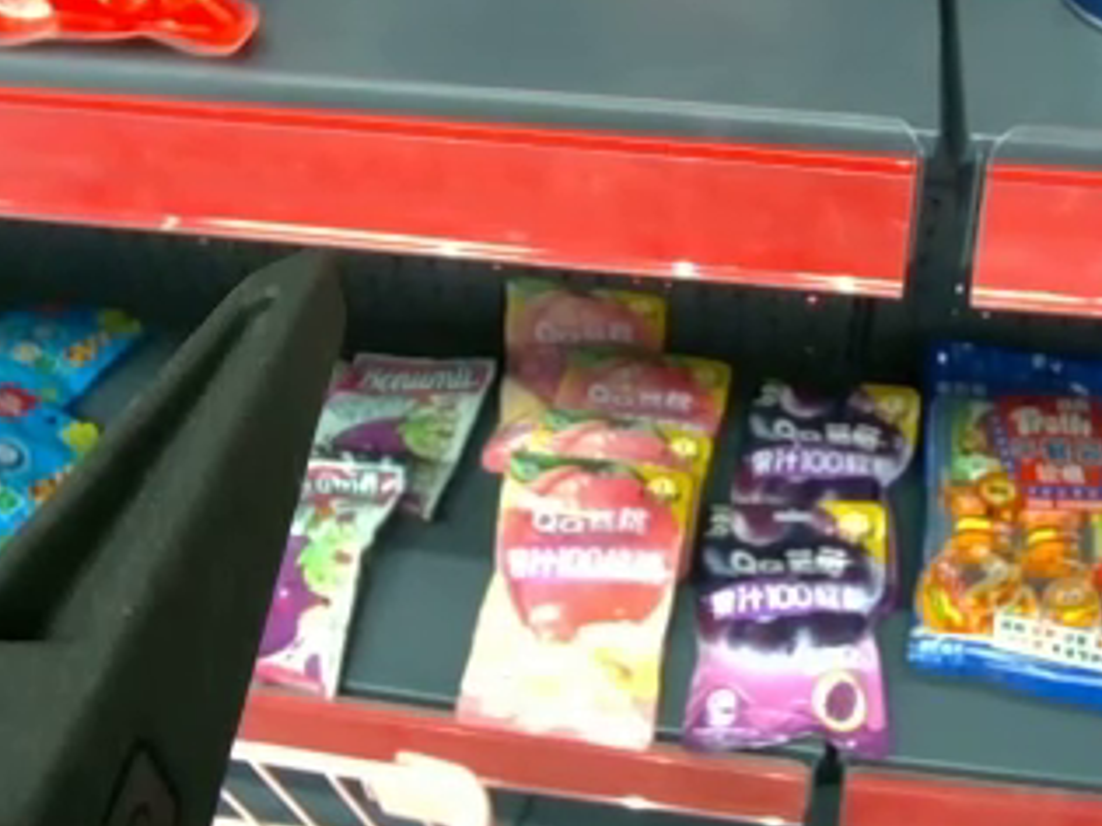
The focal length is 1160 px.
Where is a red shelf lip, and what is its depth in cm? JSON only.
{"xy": [788, 218], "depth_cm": 33.3}
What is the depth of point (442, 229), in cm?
34.7
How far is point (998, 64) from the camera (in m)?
0.358
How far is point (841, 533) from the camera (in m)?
0.698
